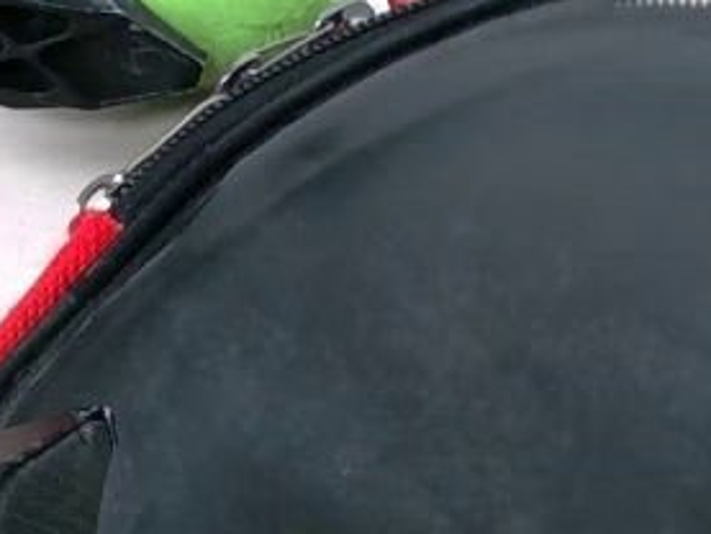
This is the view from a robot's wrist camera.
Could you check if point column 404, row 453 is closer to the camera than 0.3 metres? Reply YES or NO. YES.
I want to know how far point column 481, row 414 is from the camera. 0.119 metres.
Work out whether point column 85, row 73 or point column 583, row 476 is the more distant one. Point column 85, row 73.
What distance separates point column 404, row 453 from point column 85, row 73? 0.079 metres.
